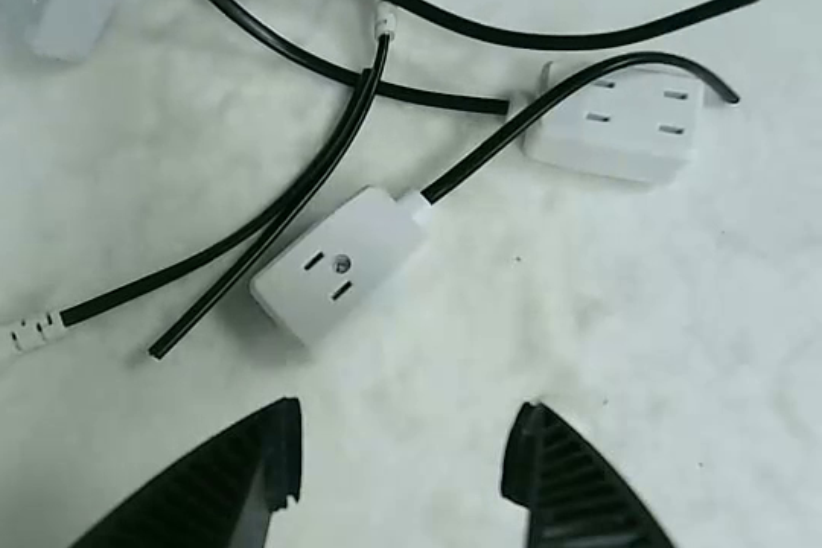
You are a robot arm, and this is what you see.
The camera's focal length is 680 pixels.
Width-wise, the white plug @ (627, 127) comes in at four centimetres.
